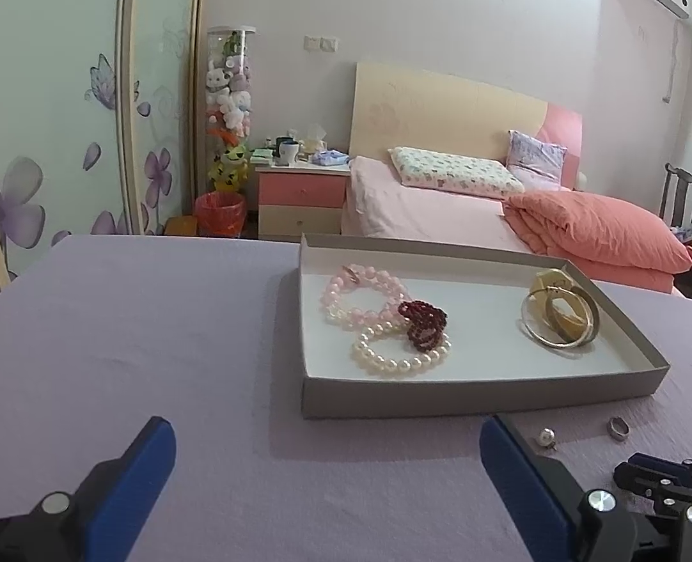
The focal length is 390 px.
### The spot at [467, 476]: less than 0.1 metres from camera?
No

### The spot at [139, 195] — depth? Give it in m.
1.353 metres

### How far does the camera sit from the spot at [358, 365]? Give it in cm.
27.7 centimetres

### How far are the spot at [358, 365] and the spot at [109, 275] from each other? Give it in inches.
10.6 inches

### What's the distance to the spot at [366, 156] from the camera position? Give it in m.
2.127 metres

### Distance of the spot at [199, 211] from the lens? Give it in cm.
180.4 centimetres

